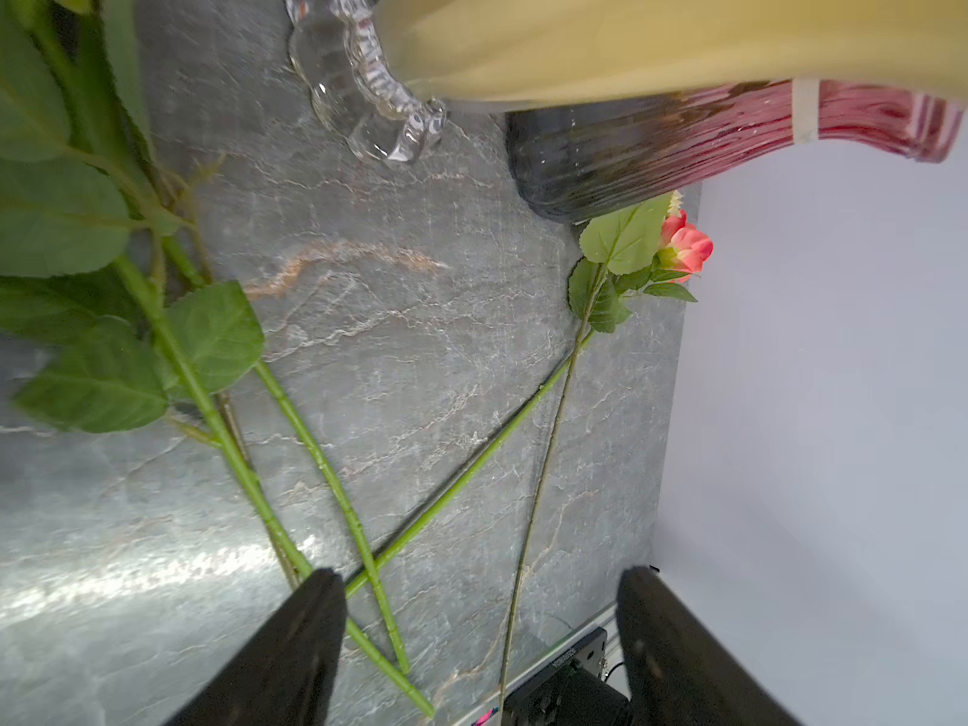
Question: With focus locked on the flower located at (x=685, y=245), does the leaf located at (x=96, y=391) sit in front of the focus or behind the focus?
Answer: in front of the focus

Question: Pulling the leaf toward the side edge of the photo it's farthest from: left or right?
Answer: right

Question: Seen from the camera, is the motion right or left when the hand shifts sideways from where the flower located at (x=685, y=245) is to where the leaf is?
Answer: left

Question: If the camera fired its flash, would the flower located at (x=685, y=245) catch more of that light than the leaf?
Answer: no

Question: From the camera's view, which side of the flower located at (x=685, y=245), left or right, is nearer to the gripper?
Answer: left

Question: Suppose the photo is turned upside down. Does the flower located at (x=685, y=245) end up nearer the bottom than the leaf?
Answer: yes

